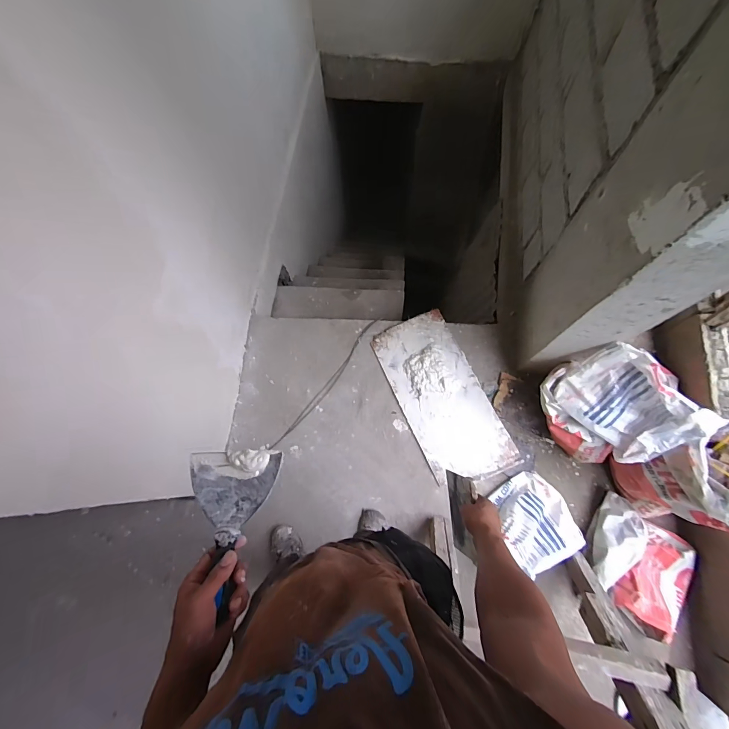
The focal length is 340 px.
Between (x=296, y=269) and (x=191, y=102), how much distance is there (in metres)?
1.136

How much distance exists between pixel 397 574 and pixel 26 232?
3.105ft

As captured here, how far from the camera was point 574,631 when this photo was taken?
1226 millimetres

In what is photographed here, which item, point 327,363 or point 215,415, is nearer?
point 215,415

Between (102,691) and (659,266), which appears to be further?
(102,691)

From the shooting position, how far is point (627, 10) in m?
0.983

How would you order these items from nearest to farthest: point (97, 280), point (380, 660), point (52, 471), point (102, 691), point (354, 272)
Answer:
1. point (380, 660)
2. point (52, 471)
3. point (97, 280)
4. point (102, 691)
5. point (354, 272)

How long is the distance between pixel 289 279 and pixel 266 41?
3.837 ft

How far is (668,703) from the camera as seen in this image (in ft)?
2.517

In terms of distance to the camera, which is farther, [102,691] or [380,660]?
[102,691]

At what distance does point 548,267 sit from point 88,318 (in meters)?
1.494

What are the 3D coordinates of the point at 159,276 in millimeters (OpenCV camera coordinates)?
(-598, -257, 984)

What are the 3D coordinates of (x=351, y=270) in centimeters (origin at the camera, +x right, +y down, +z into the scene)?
(-10.2, -70.7, 254.5)

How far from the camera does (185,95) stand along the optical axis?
45.46 inches

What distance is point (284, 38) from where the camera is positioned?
1794 mm

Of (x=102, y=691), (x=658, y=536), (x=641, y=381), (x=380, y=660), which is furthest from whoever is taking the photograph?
(x=102, y=691)

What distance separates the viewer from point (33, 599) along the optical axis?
146.7cm

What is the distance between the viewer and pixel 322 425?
1.494m

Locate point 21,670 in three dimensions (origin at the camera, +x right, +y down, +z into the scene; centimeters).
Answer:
(-138.9, 124.0, 136.7)

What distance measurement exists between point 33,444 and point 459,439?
1339 mm

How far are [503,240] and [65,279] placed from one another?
1.867m

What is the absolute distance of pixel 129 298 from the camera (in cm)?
89.1

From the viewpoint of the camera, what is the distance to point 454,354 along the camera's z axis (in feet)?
5.101
